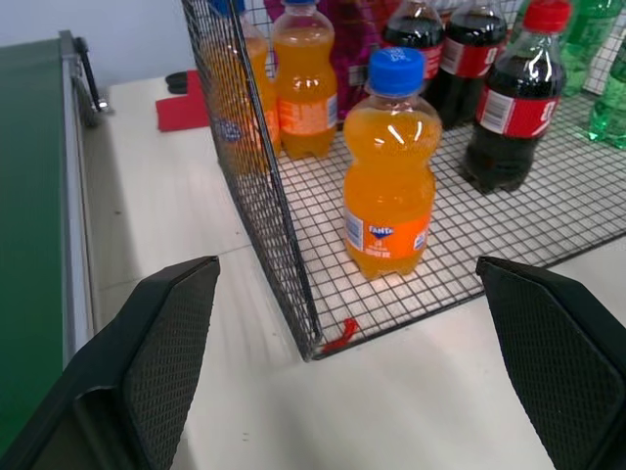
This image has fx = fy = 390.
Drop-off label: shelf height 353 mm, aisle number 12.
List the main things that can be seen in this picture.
Drink bottles, wire mesh rack, gripper fingers, green panel, pale surface
Tell me: point x=53, y=224 or point x=341, y=84, which is nearer the camera? Use a full sentence.
In the depth comparison of point x=53, y=224 and point x=341, y=84, the closer one is point x=53, y=224.
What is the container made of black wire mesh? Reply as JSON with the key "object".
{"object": "wire basket or rack"}
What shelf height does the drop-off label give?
353 mm
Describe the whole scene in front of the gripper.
A black wire mesh basket or rack stands on a pale surface and holds plastic bottles of drinks in several colours. Two dark gripper fingers reach in from the bottom corners, and a green panel with a grey edge runs along the left side.
Between the bottle seen at x=388, y=176 and point x=53, y=224, what's the distance? Use a full sentence.
Point x=53, y=224 lies at a distance from the bottle seen at x=388, y=176 of about 0.212 meters.
